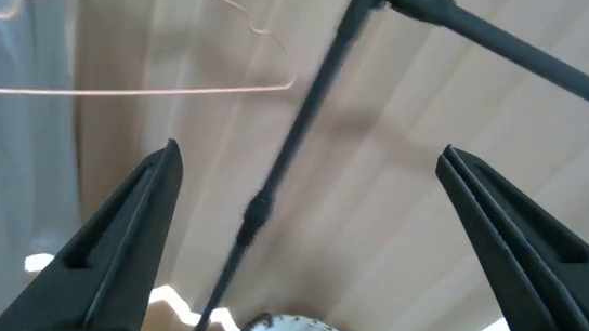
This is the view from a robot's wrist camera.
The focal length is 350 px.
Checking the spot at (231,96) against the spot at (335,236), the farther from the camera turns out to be the spot at (335,236).
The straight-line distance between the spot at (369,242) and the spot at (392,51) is 18 in.
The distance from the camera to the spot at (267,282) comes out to 36 in.
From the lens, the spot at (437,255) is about 33 in away.
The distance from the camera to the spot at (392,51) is 21 in.
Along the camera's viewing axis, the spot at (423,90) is 23 in out.
